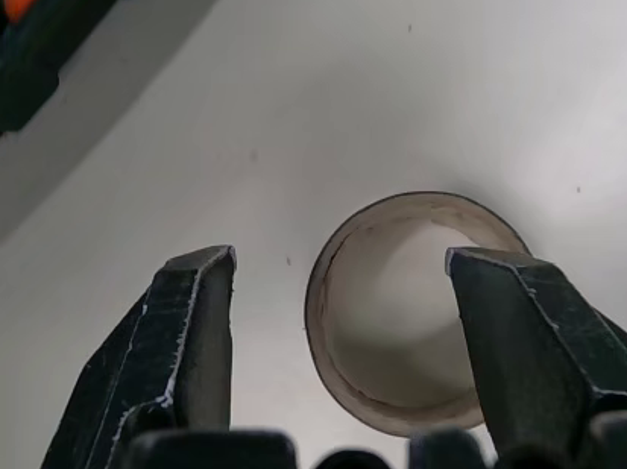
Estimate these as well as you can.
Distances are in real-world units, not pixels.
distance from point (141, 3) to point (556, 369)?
approx 13.3cm
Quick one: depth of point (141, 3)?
Point (141, 3) sits about 15.3cm away.
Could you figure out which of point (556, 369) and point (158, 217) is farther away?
Point (158, 217) is further away.
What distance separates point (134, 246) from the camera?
That's 14.5cm.
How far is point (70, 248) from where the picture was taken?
It's roughly 14.6cm from the lens.
